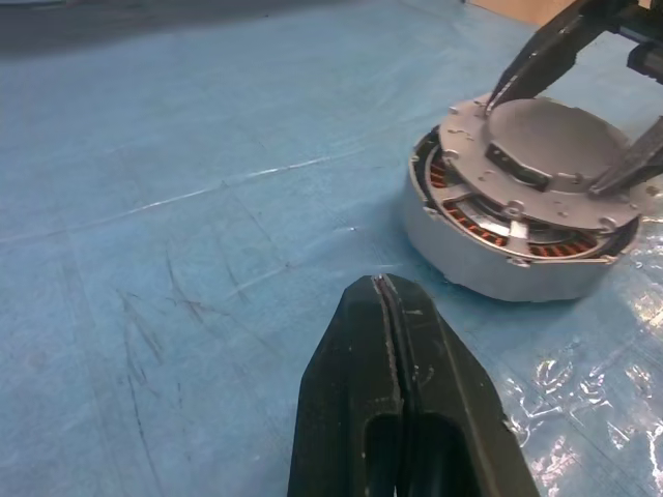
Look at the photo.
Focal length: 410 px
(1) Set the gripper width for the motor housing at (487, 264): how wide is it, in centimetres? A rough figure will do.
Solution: roughly 9 centimetres
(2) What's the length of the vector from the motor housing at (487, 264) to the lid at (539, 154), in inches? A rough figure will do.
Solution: roughly 2 inches
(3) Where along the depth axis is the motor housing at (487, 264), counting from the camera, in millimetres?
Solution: roughly 154 millimetres
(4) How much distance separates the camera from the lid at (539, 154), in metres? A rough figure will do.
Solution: roughly 0.17 metres
